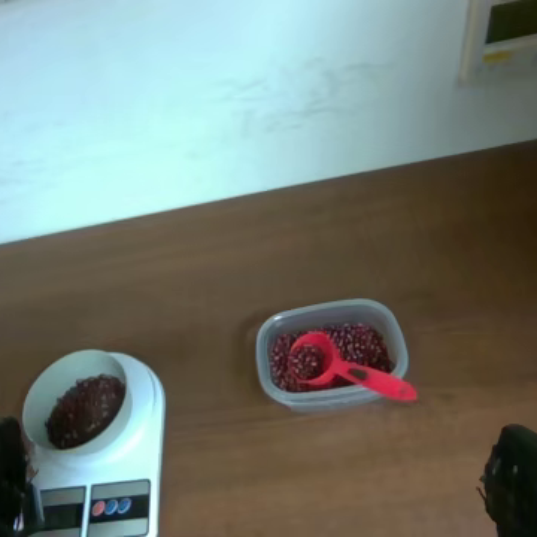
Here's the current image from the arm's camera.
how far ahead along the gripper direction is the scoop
~326 mm.
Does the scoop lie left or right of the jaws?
Right.
